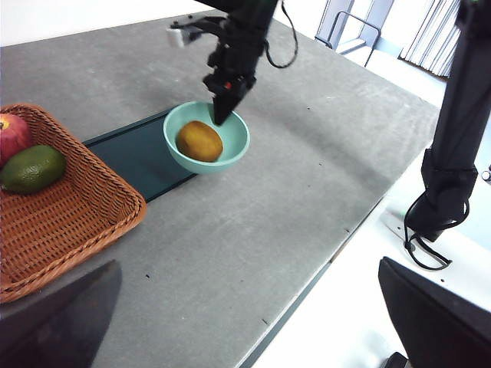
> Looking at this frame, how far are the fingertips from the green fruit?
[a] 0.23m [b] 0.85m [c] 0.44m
c
